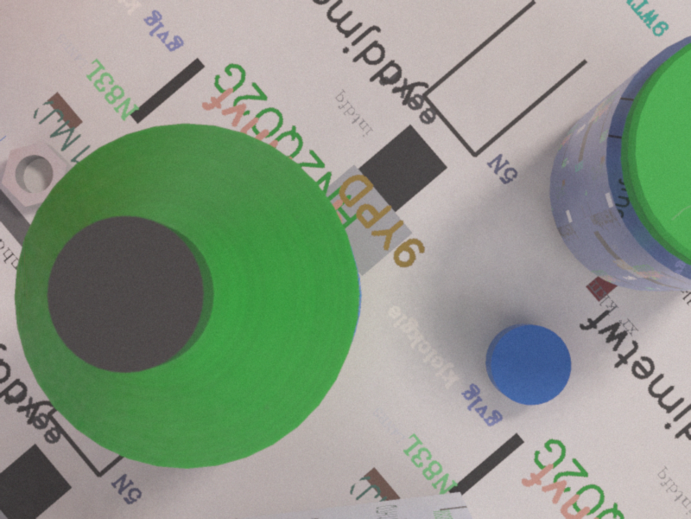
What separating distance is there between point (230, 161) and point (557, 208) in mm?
254

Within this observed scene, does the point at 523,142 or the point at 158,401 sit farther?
the point at 523,142

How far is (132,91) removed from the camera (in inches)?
21.58

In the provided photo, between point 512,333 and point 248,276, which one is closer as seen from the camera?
point 248,276

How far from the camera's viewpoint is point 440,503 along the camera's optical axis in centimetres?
51.6

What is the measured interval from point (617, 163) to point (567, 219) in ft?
0.326

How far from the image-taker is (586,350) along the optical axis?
54.1 cm

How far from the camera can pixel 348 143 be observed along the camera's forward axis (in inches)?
21.48

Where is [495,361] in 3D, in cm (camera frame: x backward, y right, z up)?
(-51.7, 6.3, -4.3)

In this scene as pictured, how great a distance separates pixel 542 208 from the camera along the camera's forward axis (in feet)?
1.783

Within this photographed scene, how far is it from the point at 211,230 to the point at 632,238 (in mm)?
194

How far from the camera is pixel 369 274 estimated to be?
0.544m

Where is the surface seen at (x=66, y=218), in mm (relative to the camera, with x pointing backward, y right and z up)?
(-287, -65, 10)

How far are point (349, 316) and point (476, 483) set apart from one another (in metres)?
0.254

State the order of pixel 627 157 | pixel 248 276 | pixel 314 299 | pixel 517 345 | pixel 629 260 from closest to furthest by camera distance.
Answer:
pixel 248 276
pixel 314 299
pixel 627 157
pixel 629 260
pixel 517 345

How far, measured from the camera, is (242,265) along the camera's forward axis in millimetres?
267

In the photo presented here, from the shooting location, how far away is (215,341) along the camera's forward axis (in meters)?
0.261
